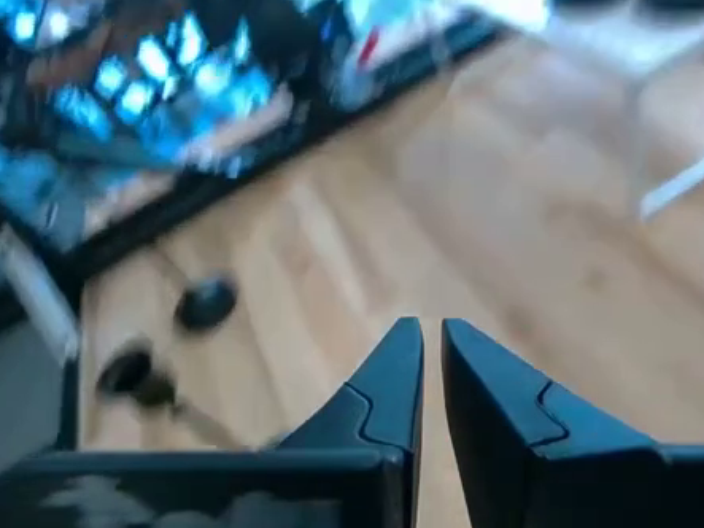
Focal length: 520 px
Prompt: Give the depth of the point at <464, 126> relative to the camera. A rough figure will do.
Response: 56 cm

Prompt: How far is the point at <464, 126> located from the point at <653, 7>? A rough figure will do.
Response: 25 cm

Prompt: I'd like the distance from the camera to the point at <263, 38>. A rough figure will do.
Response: 56 cm

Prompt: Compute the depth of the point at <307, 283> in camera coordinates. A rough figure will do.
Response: 50 cm

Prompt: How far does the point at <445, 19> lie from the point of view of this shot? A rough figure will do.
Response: 67 cm

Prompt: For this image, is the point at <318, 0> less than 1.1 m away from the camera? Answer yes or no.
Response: yes

